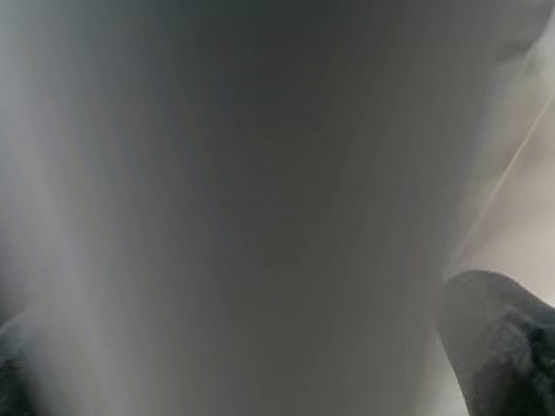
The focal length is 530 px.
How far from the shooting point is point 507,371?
7.6 cm

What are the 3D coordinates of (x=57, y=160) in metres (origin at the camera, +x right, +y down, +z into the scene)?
(-0.026, -0.006, 0.060)

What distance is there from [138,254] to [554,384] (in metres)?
0.054

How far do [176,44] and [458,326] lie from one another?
0.211 feet

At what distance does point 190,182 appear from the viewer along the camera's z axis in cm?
5.8

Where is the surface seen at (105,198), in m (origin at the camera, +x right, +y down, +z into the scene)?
(-0.020, -0.001, 0.060)

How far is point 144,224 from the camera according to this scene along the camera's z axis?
5.9cm

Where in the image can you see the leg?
[208, 232]

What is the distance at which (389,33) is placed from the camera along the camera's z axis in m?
0.071

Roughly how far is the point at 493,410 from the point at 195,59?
0.214 feet

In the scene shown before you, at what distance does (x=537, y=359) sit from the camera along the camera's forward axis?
0.235 feet

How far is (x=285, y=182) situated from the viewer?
2.45 inches

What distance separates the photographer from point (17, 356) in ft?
0.227

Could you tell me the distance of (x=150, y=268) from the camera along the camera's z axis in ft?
0.200
